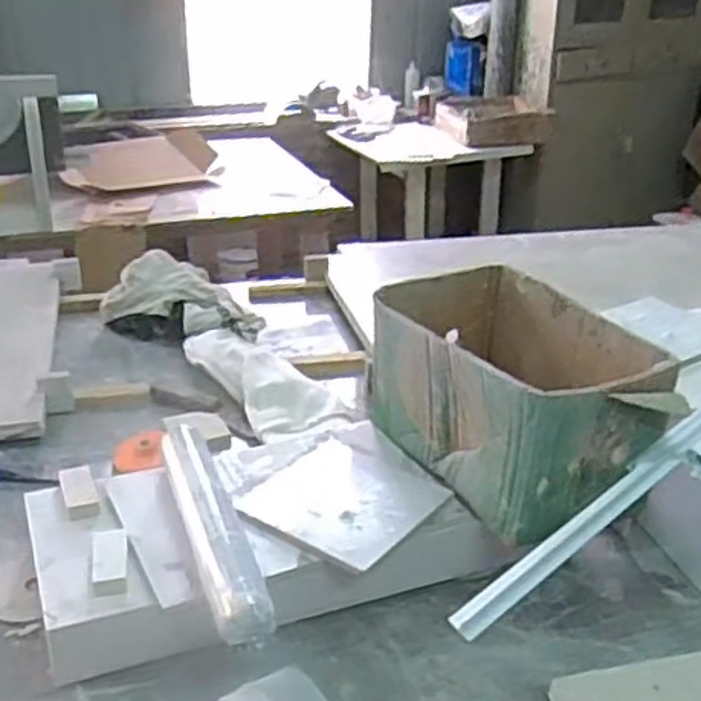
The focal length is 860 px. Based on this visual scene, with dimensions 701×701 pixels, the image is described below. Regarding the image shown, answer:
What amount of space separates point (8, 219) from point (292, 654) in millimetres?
1606

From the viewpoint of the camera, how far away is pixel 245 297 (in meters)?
1.422

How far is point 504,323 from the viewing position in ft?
3.157

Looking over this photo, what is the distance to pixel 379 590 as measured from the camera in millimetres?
756

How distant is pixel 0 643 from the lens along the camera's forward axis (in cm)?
74.2

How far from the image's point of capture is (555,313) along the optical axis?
88.7 centimetres

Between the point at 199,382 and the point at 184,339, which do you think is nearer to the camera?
the point at 199,382

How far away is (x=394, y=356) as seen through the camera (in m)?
0.872

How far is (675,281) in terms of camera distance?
4.752 ft

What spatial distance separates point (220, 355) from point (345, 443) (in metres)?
0.284

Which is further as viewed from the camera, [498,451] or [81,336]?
[81,336]

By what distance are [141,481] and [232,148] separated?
1.828 m

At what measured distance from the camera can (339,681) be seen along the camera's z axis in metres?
0.706

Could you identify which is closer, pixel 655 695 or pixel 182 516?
pixel 655 695

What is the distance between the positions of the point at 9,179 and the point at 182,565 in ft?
5.271

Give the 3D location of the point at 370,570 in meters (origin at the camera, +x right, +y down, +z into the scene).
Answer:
(0.017, 0.188, 0.735)

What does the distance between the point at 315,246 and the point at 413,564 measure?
1.802m

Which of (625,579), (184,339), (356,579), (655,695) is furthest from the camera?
(184,339)

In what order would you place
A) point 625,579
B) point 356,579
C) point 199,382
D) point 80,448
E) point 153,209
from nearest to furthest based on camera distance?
point 356,579, point 625,579, point 80,448, point 199,382, point 153,209

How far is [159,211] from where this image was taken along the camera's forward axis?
7.044ft

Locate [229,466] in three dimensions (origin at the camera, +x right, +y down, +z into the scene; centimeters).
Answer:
(-12.1, 11.6, 86.2)

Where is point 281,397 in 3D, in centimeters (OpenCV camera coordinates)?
(-8.4, 5.8, 105.5)

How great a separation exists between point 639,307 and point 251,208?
1.358 metres
